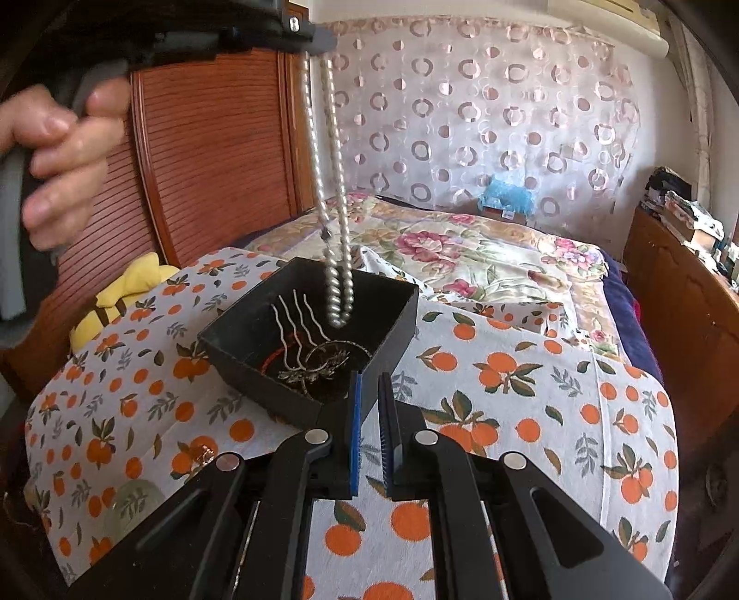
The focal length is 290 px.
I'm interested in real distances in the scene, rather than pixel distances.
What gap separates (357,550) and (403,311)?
0.162 m

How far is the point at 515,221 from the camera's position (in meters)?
1.545

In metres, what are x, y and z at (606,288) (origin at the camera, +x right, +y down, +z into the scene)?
(0.915, -0.087, 0.805)

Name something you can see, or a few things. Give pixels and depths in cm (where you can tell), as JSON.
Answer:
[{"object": "pearl necklace", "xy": [342, 201]}, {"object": "floral quilt", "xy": [462, 249], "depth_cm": 102.1}, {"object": "open black box", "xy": [402, 323], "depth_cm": 20.5}, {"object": "wooden wardrobe", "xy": [208, 138], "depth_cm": 76.0}, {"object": "orange-print cloth", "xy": [508, 393], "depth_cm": 20.4}, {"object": "yellow plush toy", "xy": [134, 290], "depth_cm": 51.2}]

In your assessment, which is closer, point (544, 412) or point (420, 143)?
point (544, 412)

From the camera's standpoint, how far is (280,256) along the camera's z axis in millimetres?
901

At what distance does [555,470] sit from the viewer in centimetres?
14.5

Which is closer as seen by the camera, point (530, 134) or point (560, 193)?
point (530, 134)

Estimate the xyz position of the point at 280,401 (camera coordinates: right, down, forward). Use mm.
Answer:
(-56, 58, 170)

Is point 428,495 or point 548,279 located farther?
point 548,279

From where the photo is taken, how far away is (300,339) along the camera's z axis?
0.829 ft

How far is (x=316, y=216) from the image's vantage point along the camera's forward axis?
48.36 inches

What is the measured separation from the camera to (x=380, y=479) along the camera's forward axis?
0.523 ft

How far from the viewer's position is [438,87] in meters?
1.410

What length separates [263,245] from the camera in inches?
37.12

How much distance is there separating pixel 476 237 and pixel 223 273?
3.354 feet

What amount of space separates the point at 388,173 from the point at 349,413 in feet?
7.061

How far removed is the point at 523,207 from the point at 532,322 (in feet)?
4.660
